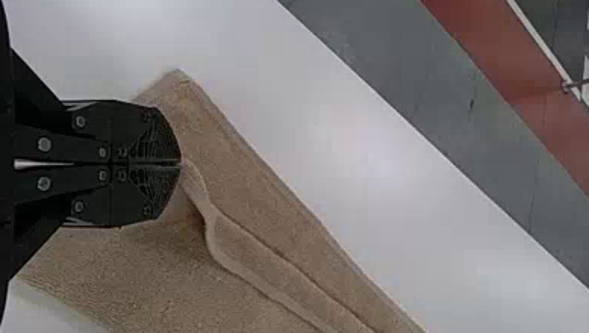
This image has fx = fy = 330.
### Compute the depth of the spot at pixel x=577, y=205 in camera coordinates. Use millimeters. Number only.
2566

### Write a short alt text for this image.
Black gripper at a brown towel

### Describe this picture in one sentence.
A black robot gripper is at the edge of a brown cloth that lies partly folded on a white surface, with a grey and red floor beyond.

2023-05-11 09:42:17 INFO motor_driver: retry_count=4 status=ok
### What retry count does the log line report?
4

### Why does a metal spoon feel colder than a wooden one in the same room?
Metal conducts heat away from your hand faster than wood does.

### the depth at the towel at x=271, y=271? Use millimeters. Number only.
303

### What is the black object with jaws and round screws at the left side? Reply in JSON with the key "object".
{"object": "robot gripper"}

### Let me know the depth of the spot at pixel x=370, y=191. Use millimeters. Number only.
384

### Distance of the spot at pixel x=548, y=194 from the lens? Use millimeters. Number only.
2343

